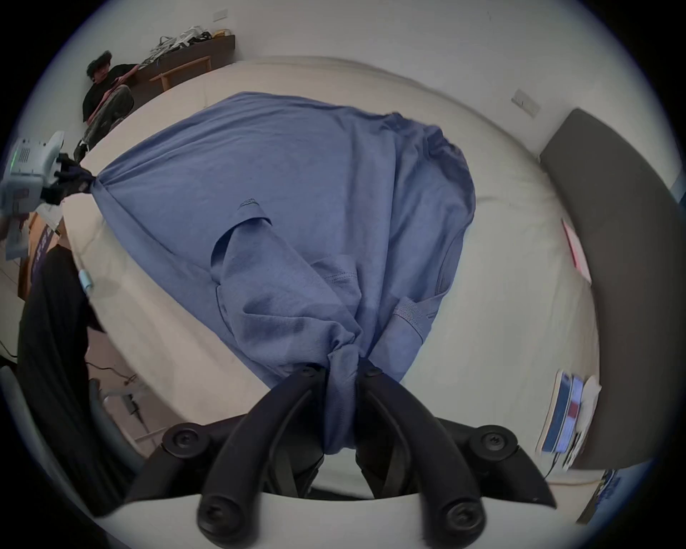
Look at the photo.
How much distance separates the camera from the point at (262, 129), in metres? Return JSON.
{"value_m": 0.287}
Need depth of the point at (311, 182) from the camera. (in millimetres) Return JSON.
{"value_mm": 243}
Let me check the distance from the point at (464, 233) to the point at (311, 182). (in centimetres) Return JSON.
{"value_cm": 22.1}
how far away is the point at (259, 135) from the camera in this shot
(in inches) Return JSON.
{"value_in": 11.0}
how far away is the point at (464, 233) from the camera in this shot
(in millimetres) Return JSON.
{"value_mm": 249}
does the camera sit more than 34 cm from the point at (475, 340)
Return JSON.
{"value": false}
